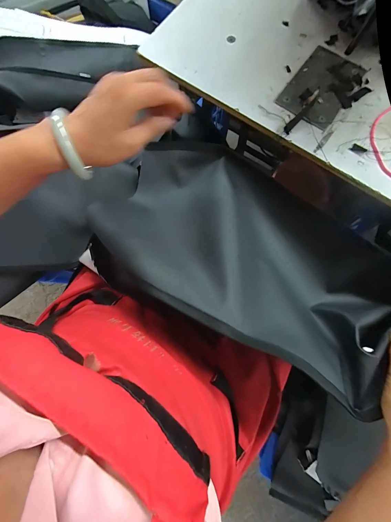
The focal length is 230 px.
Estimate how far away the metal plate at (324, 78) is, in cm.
37.0
